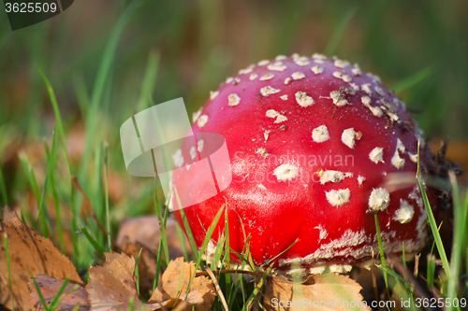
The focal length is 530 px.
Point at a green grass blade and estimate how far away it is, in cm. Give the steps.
Position in the image: (67, 162)
Opposite edges: (37, 67), (75, 261)
Apparent span = √((75 − 37)² + (261 − 67)²) = 198 px
Real span ≈ 6.2 cm
Depth = focal length × real span ÷ apparent span = 530 × 6.2 ÷ 198 = 16.6 cm
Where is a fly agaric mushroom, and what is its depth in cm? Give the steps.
Position in the image: (312, 166)
Opposite edges: (201, 110), (426, 224)
Apparent span = √((426 − 201)² + (224 − 110)²) = 252 px
Real span ≈ 6.5 cm
Depth = focal length × real span ÷ apparent span = 530 × 6.5 ÷ 252 = 13.7 cm
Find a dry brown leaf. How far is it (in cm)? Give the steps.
Position in the image: (314, 294)
Opposite edges: (265, 294), (359, 294)
Apparent span = 359 − 265 = 94 px
Real span ≈ 2.4 cm
Depth = focal length × real span ÷ apparent span = 530 × 2.4 ÷ 94 = 13.5 cm
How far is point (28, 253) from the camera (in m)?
0.14
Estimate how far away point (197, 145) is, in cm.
14.7
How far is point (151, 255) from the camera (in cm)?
16.1
